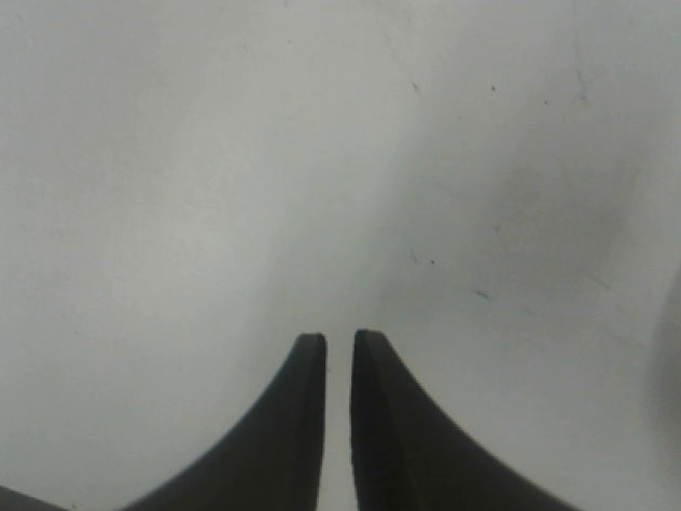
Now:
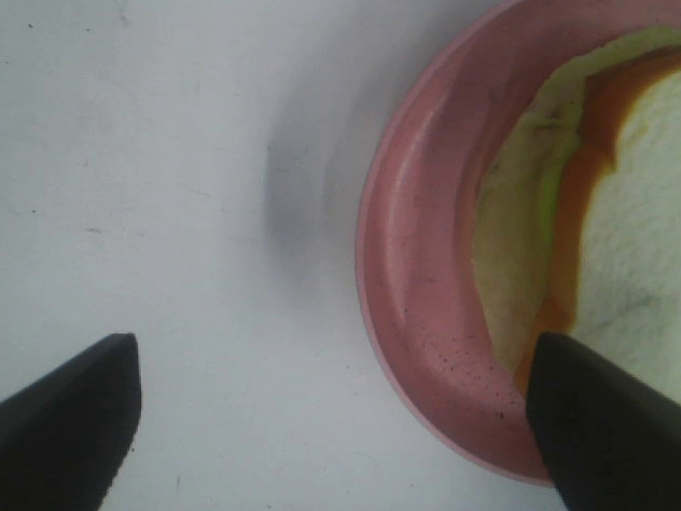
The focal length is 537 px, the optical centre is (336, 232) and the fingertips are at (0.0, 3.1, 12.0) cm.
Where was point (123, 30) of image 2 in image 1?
[580, 110]
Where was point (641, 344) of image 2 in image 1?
out of view
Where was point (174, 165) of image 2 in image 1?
[582, 249]
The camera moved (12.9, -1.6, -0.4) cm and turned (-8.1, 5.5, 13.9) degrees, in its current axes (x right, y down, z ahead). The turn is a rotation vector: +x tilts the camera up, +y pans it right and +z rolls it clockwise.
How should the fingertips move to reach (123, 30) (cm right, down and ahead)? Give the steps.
In image 1: (580, 110)
Lens distortion: small
With the camera's turn undone = (580, 110) rotated by (8.1, -5.5, -13.9) degrees = (485, -17)
Shift in x = 485 - 123 = 362 px
Pixels from centre = 485 - 336 = 149 px
Depth = (focal length * move right - pixels from centre * move ahead) / shift = (537 * 12.9 - 149 * (-0.4)) / 362 = (6927.3 - (-59.6)) / 362 = 6986.9 / 362 = 19.3 cm
Right of the camera = (x - centre x) * depth / focal length = (123 - 336) * 19.3 / 537 = -7.7 cm
Down from the camera = (y - centre y) * depth / focal length = (30 - 232) * 19.3 / 537 = -7.3 cm
From the fingertips = (right, down, depth) - fingertips = (-7.7, -7.3, 19.3) - (0.0, 3.1, 12.0) = (-7.7, -10.4, 7.3) cm
Between the fingers? no
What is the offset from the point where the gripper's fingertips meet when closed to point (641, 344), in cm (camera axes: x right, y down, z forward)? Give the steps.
In image 1: out of view, so can't triangulate
Depth: about 19.0 cm
Right of the camera = (x - centre x) * depth / focal length = (641 - 336) * 19.0 / 537 = 10.8 cm
Down from the camera = (y - centre y) * depth / focal length = (344 - 232) * 19.0 / 537 = 4.0 cm
From the fingertips = (right, down, depth) - fingertips = (10.8, 4.0, 19.0) - (0.0, 3.1, 12.0) = (10.8, 0.9, 7.0) cm
Between the fingers? no
